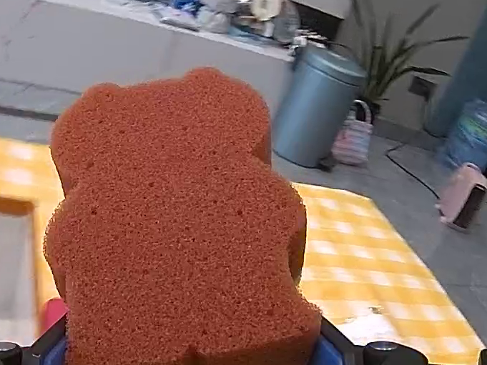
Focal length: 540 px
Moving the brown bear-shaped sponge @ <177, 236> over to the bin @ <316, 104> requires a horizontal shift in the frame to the right.
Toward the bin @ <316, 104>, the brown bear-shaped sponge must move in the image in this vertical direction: up.
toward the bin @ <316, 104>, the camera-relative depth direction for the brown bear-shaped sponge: farther
